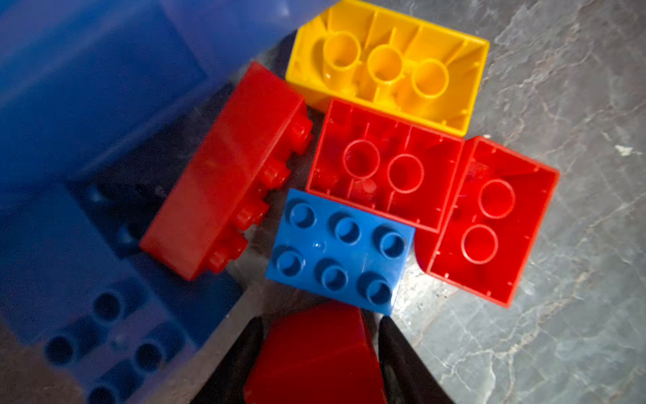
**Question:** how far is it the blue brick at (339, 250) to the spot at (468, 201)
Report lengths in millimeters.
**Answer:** 49 millimeters

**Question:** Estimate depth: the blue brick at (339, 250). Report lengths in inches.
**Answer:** 3.2 inches

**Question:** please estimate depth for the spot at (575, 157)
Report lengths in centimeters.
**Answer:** 10.1 centimeters

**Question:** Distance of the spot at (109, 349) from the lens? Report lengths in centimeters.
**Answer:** 6.4 centimeters

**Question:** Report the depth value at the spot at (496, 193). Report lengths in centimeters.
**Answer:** 8.1 centimeters

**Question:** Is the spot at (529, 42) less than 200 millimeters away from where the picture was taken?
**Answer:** yes

